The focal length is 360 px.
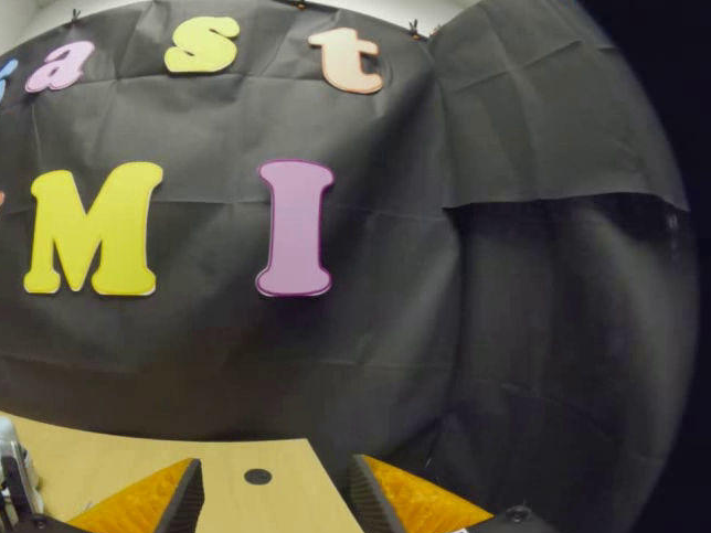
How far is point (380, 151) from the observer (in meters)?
0.823

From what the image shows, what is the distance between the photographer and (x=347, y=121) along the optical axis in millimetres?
788

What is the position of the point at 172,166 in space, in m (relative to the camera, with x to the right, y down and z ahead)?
(-0.351, -0.250, 0.651)

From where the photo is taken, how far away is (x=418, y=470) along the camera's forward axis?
0.857 m

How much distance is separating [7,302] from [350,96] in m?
0.961

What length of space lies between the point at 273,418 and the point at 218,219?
0.500m

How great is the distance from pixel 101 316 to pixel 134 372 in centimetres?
15.3

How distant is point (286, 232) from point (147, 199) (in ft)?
0.967

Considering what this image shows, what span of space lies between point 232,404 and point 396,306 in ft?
1.461

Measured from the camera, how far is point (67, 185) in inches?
22.56

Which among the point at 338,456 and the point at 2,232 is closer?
the point at 2,232

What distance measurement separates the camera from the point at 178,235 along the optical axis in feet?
2.152

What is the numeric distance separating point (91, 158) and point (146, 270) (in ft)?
1.047

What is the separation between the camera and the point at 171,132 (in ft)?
2.140

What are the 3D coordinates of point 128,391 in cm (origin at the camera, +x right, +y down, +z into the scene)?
(-46.7, 28.3, 60.5)

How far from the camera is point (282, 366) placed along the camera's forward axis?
2.374 ft

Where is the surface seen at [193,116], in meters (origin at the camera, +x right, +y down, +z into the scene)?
(-0.316, -0.386, 0.671)

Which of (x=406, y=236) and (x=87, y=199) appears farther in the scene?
(x=406, y=236)

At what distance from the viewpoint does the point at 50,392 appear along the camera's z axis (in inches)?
21.31

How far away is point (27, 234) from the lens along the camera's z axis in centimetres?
56.0
